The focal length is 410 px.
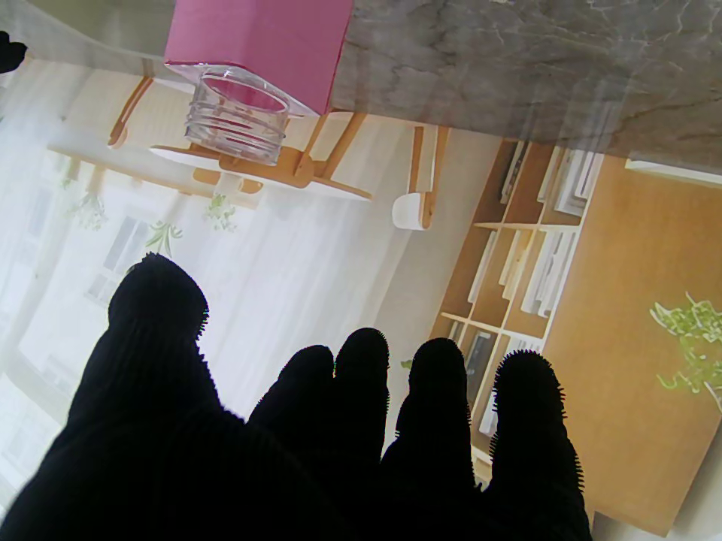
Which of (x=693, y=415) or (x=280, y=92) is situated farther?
(x=693, y=415)

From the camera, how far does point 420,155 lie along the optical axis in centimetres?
52.9

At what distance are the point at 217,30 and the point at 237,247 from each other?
0.432 metres

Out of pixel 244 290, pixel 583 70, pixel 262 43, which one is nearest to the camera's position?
pixel 262 43

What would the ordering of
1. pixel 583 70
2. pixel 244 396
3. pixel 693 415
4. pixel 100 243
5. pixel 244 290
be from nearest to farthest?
pixel 583 70, pixel 693 415, pixel 244 396, pixel 244 290, pixel 100 243

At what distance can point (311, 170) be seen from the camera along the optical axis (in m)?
0.567

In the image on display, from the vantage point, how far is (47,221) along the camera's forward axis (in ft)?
2.328

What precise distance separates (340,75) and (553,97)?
214 mm

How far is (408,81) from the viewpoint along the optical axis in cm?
41.2

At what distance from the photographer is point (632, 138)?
0.403 m

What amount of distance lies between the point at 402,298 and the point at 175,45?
361mm

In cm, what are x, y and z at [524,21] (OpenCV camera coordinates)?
(10.2, -15.6, 26.5)

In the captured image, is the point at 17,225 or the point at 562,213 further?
the point at 17,225

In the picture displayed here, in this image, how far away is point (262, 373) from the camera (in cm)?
51.3

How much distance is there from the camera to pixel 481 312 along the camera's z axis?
18.01 inches

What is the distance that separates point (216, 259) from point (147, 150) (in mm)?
260

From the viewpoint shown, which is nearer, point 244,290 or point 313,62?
point 313,62

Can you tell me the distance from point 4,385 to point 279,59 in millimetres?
806

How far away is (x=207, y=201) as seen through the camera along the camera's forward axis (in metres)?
0.611

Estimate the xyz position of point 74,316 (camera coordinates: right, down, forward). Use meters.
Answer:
(-0.477, 0.077, 0.649)

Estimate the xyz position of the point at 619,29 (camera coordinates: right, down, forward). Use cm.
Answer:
(15.0, -14.0, 24.9)

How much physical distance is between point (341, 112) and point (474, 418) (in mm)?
428

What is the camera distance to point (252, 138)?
0.183m
